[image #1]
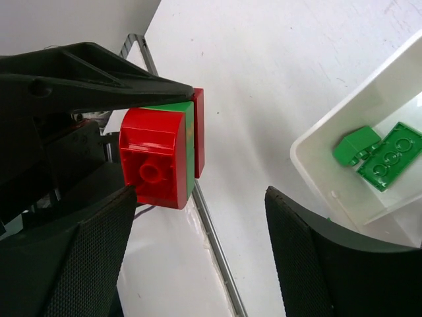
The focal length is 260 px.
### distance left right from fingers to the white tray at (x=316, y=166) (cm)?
right 10.7 centimeters

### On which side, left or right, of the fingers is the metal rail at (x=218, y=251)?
right

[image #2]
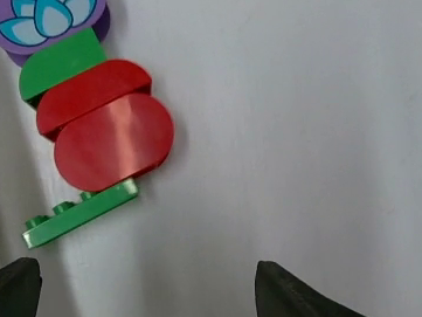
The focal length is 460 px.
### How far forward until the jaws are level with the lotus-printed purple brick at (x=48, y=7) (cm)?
14.6 centimeters

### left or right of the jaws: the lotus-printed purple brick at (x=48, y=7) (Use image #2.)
left

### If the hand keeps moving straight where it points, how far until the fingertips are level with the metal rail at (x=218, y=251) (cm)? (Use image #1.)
9.5 centimeters

